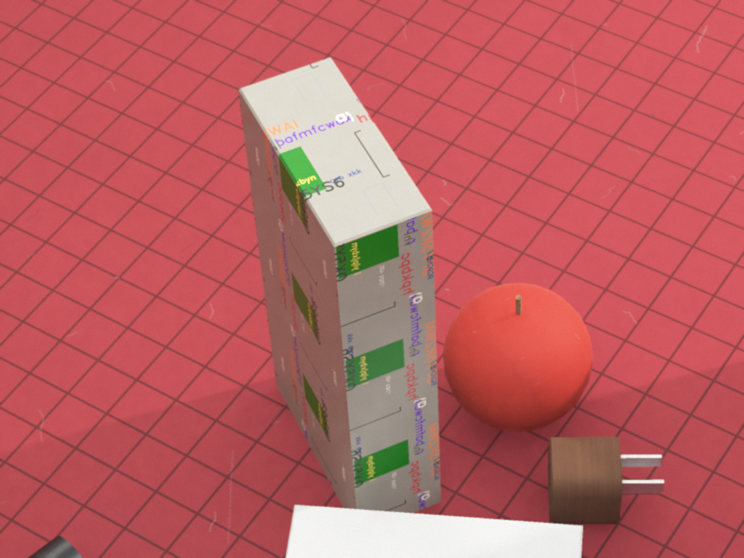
Quick one: depth of the charger at (593, 479)?
82.0 centimetres
For the log: distance between the spot at pixel (474, 364) and the charger at (593, 479)?
6.9 centimetres
How far away does the spot at pixel (514, 68) sit from the point where this was shot?
102.5 centimetres
When you look at this photo, can you tell me which of the two, the spot at pixel (35, 442) or the box at (346, 288), is positioned farther away from the camera that took it?
the spot at pixel (35, 442)
How far from the box at (346, 288) is the spot at pixel (116, 481)?
19.4 centimetres
what's the real distance the spot at pixel (379, 150) to the spot at pixel (514, 68)
30.4 centimetres
